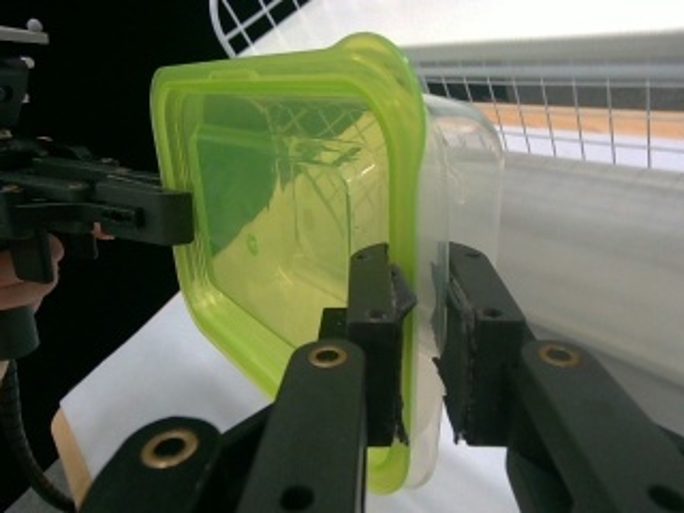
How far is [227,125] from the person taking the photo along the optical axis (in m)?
0.190

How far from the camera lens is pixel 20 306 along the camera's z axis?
0.868 feet

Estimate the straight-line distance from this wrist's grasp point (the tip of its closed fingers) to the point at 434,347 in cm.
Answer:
1.9

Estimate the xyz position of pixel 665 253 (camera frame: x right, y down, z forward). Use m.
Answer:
(0.212, -0.002, 0.287)

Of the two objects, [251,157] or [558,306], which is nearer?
[251,157]

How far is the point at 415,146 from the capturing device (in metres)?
0.088

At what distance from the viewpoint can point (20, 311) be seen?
269mm

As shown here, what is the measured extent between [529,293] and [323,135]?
219mm

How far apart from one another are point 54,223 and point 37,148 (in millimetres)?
61

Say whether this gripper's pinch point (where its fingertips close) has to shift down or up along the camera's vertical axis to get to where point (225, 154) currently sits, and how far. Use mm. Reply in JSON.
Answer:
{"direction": "up", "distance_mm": 48}

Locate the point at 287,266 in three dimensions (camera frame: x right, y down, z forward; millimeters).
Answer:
(-22, 4, 194)

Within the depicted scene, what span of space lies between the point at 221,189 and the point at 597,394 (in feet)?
0.566

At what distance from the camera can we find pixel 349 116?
0.150 m

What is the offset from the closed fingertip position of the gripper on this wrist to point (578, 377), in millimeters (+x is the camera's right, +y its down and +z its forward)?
(15, 10, -50)

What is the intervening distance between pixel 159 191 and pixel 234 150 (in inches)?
1.65

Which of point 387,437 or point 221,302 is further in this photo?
point 221,302

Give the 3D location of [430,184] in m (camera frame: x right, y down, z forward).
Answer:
(0.018, -0.014, 0.090)

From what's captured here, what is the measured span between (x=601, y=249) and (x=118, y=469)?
33.3 centimetres

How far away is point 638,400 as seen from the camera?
24.9 centimetres

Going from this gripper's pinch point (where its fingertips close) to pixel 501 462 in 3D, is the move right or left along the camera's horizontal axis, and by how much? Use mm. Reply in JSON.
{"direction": "right", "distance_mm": 77}

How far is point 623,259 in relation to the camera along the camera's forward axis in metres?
0.299

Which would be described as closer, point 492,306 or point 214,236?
point 492,306

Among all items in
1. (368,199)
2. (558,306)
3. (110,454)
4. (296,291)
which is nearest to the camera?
(368,199)

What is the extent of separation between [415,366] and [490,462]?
209 millimetres

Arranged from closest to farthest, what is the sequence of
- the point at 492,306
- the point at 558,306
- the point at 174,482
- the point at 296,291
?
1. the point at 174,482
2. the point at 492,306
3. the point at 296,291
4. the point at 558,306

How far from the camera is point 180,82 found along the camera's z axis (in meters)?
0.186

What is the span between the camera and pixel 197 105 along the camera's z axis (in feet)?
0.642
